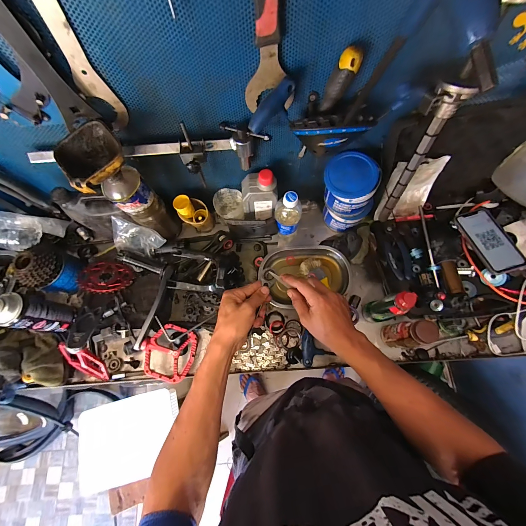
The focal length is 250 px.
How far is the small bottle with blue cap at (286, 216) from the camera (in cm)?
59.2
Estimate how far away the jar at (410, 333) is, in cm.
49.8
